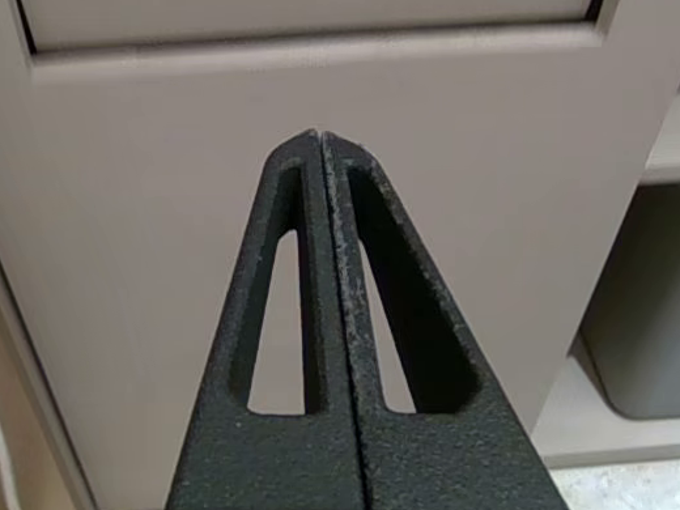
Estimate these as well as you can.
pixel (589, 123) depth from viewpoint (centimetres) ... 50.9
camera-to-pixel (462, 213) distance (centimetres) ... 55.7
pixel (484, 92) distance from lens (centimetres) ... 48.0
